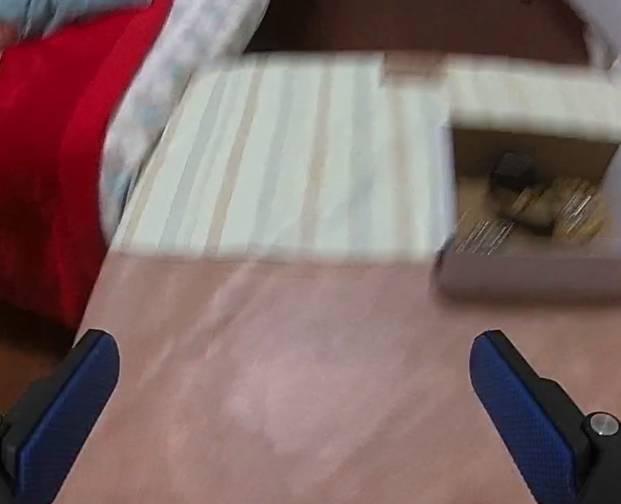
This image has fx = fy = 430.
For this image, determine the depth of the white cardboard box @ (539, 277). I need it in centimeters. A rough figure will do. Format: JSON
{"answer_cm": 28}
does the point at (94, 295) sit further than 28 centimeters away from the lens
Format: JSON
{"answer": true}
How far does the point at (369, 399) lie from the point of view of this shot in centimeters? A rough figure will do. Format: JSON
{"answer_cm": 28}
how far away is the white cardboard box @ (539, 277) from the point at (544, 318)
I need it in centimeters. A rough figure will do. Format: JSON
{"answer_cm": 4}
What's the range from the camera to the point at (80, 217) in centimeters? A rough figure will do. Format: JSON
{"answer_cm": 41}
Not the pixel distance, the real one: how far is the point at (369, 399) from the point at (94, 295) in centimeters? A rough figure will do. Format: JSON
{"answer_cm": 25}
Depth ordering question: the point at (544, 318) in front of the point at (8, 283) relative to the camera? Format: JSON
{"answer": true}
